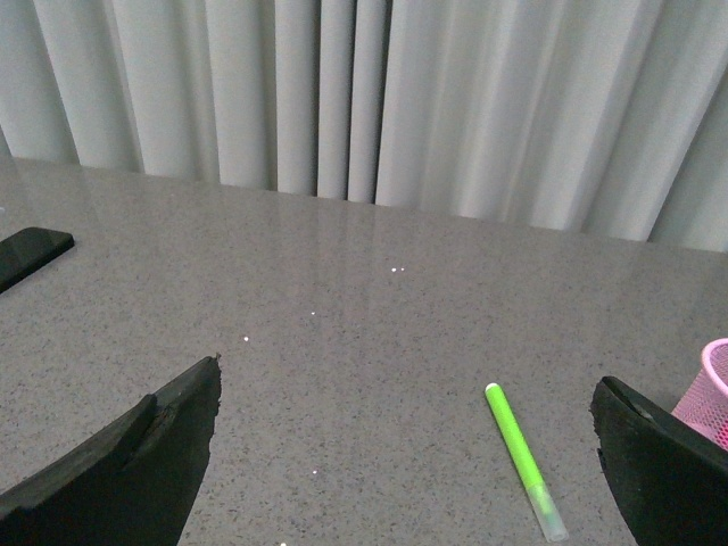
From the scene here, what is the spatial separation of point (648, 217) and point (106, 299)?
739 mm

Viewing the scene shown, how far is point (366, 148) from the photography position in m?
0.681

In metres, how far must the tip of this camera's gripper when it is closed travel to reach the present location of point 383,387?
0.305

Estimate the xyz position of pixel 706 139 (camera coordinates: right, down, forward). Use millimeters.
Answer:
(487, -199, 638)

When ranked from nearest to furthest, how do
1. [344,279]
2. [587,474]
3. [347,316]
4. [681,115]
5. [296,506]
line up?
[296,506]
[587,474]
[347,316]
[344,279]
[681,115]

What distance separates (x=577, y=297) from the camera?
532 mm

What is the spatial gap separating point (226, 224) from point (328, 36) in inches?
11.36

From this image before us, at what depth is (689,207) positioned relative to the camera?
68.4 cm

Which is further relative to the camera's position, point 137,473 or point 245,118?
point 245,118

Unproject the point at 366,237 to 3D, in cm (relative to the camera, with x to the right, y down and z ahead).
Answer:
(0.5, -5.9, 63.5)

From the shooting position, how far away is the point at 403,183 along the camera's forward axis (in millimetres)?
713

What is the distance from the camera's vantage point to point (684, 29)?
1.856 ft

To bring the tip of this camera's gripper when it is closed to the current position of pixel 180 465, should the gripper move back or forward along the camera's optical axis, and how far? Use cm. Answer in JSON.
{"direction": "back", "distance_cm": 2.0}

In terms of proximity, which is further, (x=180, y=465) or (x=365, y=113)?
(x=365, y=113)

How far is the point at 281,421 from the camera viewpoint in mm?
362

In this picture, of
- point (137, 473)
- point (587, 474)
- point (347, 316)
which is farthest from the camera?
point (347, 316)

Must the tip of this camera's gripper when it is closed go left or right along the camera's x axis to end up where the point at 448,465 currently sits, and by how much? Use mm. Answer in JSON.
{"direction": "right", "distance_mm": 54}

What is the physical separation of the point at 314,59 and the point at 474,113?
23.9cm

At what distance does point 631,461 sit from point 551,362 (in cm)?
37.4

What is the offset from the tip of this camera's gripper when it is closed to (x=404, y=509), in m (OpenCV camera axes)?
(0.019, 0.134, 0.203)

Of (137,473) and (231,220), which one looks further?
(231,220)

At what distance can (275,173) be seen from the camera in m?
0.758

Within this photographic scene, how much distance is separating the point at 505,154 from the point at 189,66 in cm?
49.6

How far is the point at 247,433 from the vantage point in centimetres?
35.1

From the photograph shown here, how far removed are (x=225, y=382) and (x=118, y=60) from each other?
58.4 cm

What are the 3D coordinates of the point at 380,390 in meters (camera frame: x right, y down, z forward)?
(0.015, 0.097, 0.395)

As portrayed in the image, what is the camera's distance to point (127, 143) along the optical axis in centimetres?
78.1
